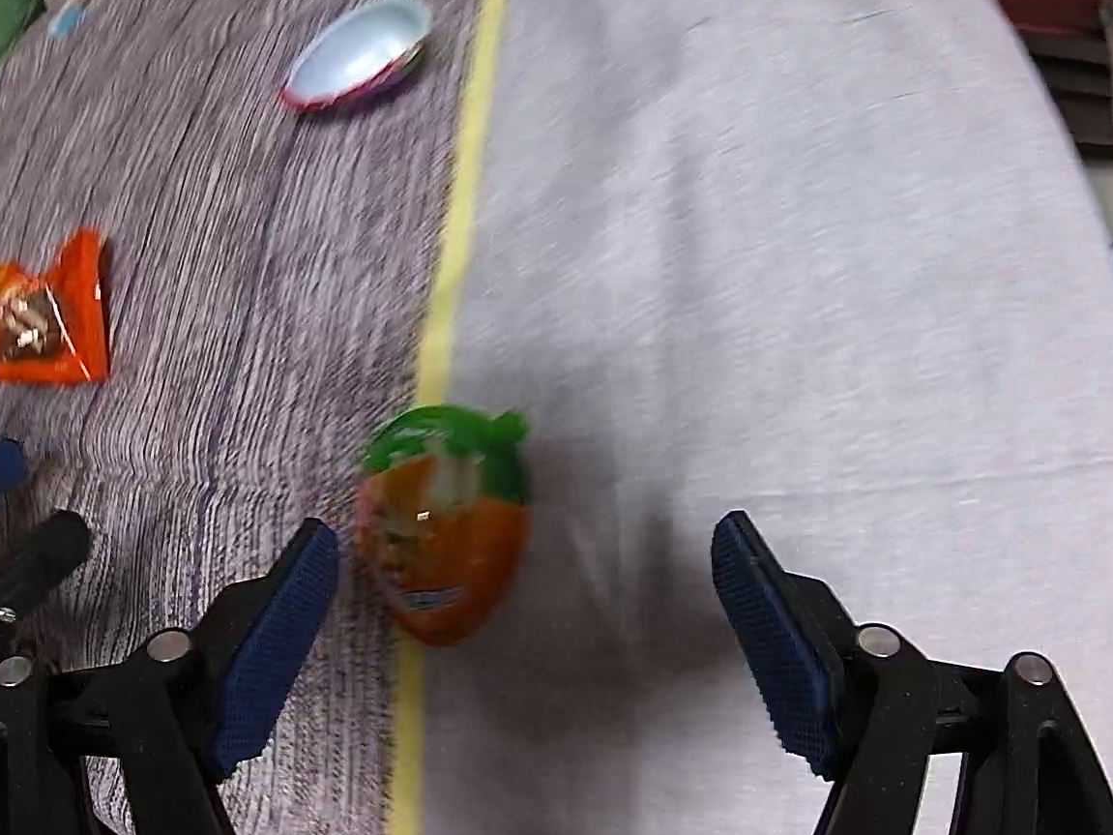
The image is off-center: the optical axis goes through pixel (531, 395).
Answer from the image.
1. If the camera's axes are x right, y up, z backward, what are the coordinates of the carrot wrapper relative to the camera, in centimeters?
(-2.2, -3.9, -15.3)
